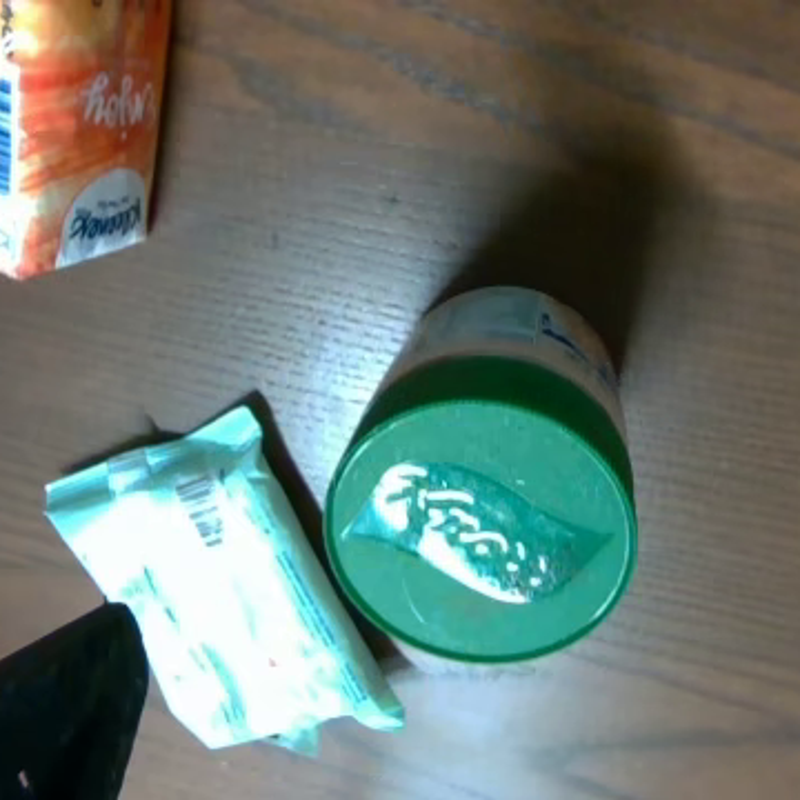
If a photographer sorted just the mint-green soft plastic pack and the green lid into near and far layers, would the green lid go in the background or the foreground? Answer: the foreground
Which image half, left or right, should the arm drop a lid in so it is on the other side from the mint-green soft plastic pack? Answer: right
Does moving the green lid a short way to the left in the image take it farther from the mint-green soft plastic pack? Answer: no
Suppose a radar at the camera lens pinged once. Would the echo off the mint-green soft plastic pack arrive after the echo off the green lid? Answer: yes
